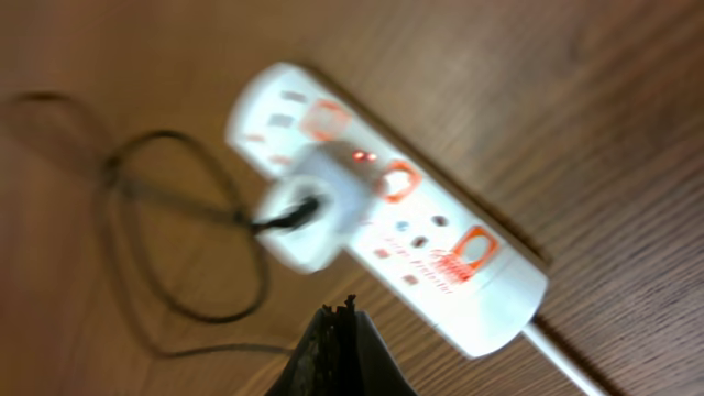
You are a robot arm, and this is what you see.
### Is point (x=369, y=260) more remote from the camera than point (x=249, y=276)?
no

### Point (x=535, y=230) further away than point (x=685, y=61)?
yes

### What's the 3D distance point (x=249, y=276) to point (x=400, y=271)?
15.0 cm

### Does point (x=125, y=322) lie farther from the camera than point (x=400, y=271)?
yes

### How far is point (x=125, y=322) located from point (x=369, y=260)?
35.2 cm

